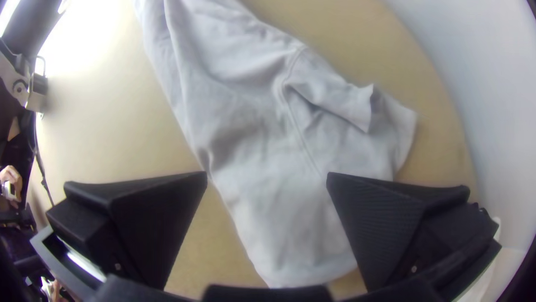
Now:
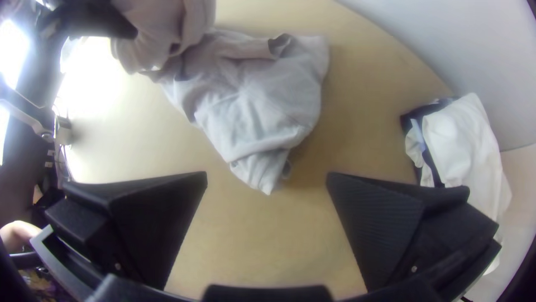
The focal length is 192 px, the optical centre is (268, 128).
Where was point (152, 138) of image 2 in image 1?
[139, 170]
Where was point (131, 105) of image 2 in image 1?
[117, 103]
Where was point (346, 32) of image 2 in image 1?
[430, 107]
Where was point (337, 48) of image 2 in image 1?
[419, 127]
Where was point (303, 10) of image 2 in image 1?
[397, 56]
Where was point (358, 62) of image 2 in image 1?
[429, 153]
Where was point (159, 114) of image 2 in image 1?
[156, 139]
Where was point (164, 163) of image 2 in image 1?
hidden
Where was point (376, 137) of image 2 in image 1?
hidden
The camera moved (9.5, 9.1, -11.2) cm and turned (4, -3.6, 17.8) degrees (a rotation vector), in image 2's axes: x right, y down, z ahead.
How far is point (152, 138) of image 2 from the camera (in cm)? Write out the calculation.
Match in image 1: (139, 170)
Lens distortion: too large to triangulate
Estimated depth ≈ 30.9 cm
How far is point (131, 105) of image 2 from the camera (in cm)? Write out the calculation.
Match in image 1: (117, 103)
Lens distortion: too large to triangulate
Estimated depth ≈ 32.5 cm
